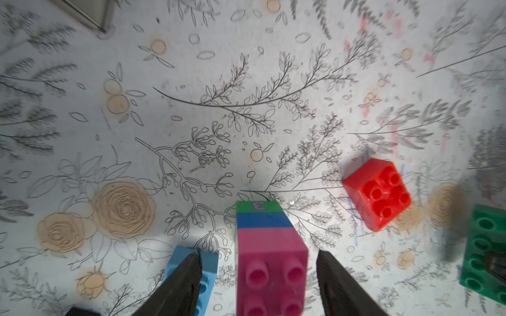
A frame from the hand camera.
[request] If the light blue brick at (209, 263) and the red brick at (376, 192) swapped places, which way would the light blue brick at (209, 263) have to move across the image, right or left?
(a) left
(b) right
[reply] b
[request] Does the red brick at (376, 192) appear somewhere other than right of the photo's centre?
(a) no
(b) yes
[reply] a
